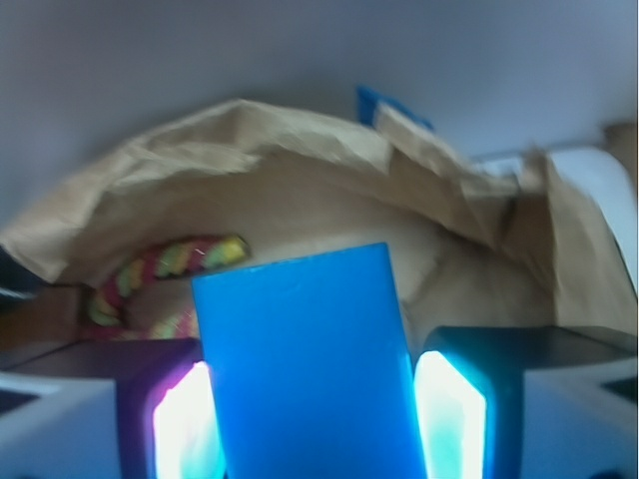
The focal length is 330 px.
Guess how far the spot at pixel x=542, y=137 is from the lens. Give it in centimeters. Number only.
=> 17.8
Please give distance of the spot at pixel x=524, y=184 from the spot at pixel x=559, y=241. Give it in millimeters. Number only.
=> 15
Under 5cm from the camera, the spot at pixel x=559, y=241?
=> nope
